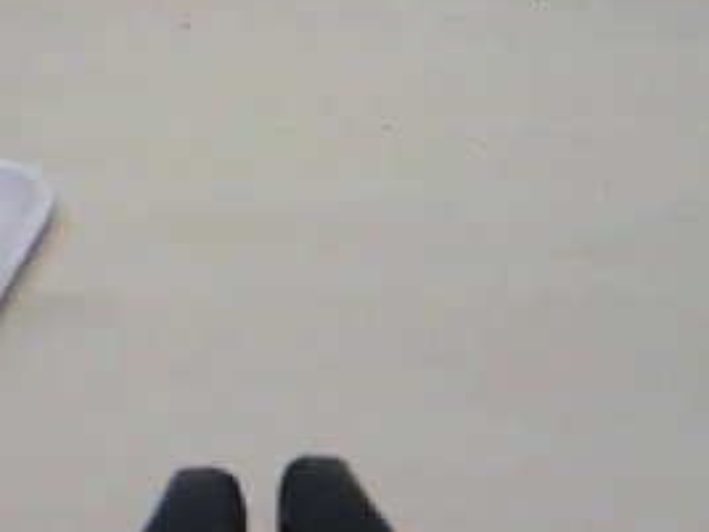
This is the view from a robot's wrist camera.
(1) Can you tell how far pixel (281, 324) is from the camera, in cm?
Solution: around 44.5 cm
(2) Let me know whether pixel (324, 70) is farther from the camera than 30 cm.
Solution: yes
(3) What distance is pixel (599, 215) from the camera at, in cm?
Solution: around 51.6 cm
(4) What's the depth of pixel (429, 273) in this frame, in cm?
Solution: around 47.7 cm
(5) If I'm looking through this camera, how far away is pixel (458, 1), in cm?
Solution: around 68.2 cm
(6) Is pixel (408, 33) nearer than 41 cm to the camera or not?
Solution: no
